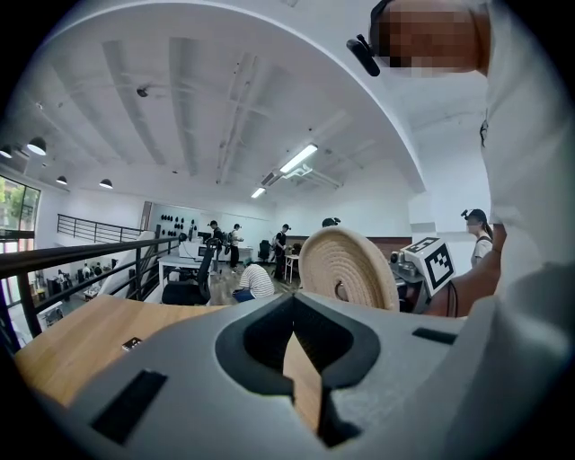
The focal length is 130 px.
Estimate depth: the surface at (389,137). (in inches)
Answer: 34.9 in
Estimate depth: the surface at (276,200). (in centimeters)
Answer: 635.5 cm
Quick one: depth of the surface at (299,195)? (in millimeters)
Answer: 4987 mm
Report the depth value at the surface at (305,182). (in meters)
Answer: 4.312 m
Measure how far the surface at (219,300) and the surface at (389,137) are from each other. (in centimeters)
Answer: 328.3 cm
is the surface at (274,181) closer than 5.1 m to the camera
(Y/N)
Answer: Y
